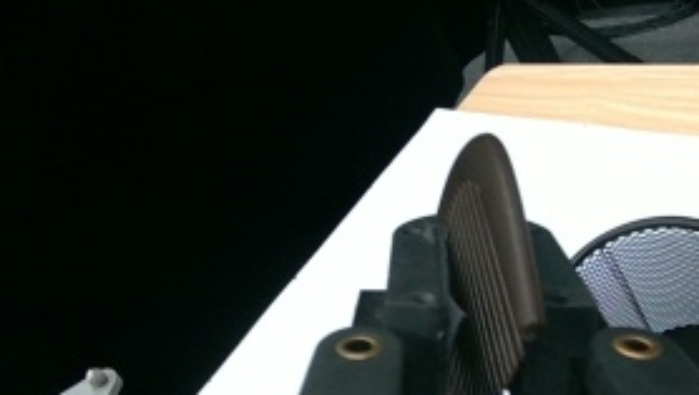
**Question:** What's the distance to the spot at pixel column 152, row 310 from the camera position in mm? Return JSON.
**Answer:** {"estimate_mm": 1176}

**Question:** What's the distance to the cup at pixel column 682, row 305 from the camera position in mm? Return JSON.
**Answer:** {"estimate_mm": 262}

**Question:** What's the distance to the spot at pixel column 692, row 174 from the camera position in mm? Return JSON.
**Answer:** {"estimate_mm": 345}

**Question:** What's the distance to the spot at pixel column 564, row 46 from the camera position in mm? Return JSON.
**Answer:** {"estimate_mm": 1618}

**Question:** What's the distance to the spot at pixel column 328, row 127 from the camera position in mm? Return JSON.
**Answer:** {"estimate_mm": 1382}

